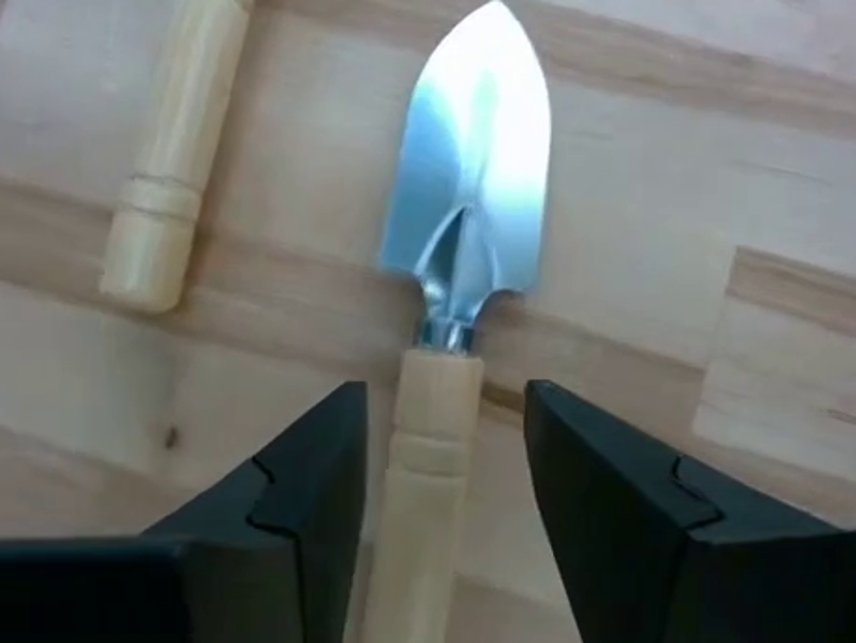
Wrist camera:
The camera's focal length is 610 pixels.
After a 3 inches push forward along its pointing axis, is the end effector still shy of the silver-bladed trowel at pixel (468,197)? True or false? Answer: False.
